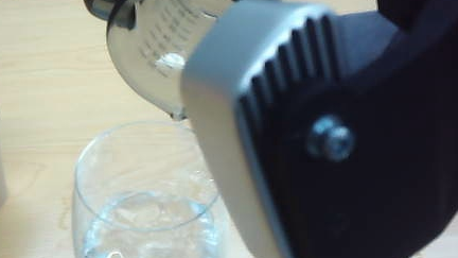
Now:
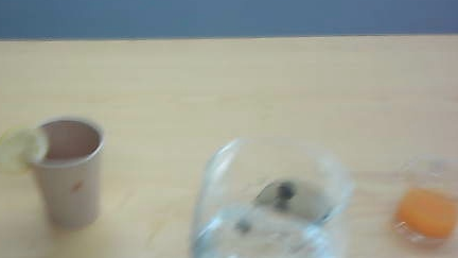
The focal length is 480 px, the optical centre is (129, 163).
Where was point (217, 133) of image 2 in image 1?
[127, 93]
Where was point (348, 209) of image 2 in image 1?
hidden
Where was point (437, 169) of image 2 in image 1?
hidden
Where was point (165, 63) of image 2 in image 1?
[70, 18]
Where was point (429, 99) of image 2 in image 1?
hidden
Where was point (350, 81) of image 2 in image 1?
hidden
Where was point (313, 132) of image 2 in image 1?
hidden
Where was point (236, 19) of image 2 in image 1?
out of view
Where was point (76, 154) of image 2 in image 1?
out of view
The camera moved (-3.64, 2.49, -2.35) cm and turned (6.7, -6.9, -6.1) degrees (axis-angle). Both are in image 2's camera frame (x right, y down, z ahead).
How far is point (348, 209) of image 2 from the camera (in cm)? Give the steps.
Match in image 1: hidden, so can't triangulate
Depth ≈ 48.2 cm
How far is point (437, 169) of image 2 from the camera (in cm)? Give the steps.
Match in image 1: hidden, so can't triangulate
Depth ≈ 52.1 cm
